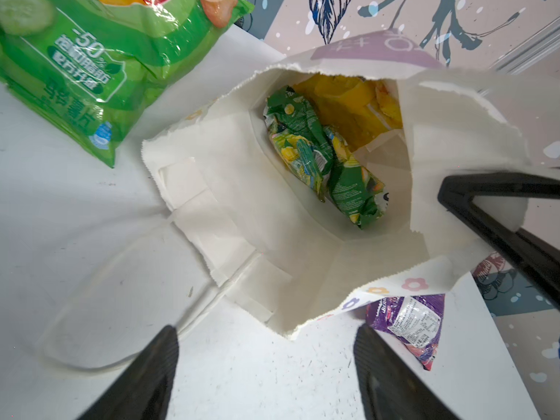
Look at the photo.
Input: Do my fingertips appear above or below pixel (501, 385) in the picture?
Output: Above.
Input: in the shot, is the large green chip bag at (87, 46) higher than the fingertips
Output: Yes.
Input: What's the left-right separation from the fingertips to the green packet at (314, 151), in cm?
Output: Right by 5.7 centimetres.
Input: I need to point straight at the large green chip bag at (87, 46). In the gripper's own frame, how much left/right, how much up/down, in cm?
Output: Left by 12.5 centimetres, up by 9.8 centimetres.
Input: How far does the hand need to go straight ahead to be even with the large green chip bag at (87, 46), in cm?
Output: Approximately 14.3 centimetres.
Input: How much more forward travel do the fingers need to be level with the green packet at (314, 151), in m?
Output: Approximately 0.199 metres.
